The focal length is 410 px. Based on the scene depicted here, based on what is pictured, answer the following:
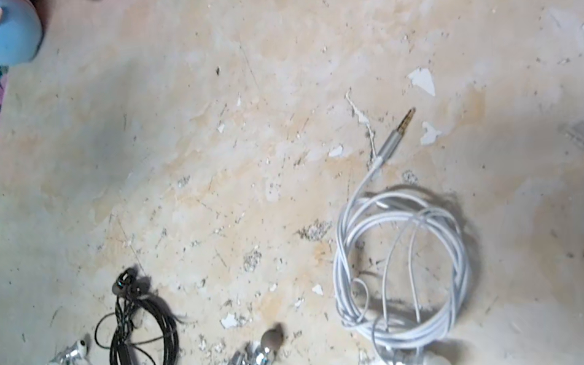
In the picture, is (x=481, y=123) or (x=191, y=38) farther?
(x=191, y=38)

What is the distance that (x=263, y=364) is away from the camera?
24.5cm

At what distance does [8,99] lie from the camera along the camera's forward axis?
2.105ft

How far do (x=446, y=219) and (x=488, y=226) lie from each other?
0.065 ft

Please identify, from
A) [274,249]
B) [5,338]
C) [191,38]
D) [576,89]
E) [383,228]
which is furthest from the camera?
[5,338]

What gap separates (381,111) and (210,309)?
171mm

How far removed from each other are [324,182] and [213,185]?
101 mm

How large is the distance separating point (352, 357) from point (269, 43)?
20.5cm

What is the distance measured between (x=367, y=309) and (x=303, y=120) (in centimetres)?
11.7

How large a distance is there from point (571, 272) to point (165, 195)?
0.952ft

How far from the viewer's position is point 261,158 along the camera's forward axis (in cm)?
28.6

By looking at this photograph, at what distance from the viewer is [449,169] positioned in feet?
0.65

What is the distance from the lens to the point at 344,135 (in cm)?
24.4

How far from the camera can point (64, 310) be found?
0.43 meters

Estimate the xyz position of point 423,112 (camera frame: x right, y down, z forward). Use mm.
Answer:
(71, -35, 213)

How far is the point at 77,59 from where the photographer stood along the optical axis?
0.51 metres

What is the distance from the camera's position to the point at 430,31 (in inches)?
8.59

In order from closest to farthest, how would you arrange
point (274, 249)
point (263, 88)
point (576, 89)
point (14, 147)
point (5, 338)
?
point (576, 89) < point (274, 249) < point (263, 88) < point (5, 338) < point (14, 147)

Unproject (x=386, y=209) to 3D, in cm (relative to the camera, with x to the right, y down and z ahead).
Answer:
(5.2, 1.3, 21.7)

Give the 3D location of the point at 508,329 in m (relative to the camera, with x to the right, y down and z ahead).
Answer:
(0.095, 0.060, 0.171)

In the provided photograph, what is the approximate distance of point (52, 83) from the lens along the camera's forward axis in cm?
54.8

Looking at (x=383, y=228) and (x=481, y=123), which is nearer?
(x=481, y=123)

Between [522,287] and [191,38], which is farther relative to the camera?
[191,38]
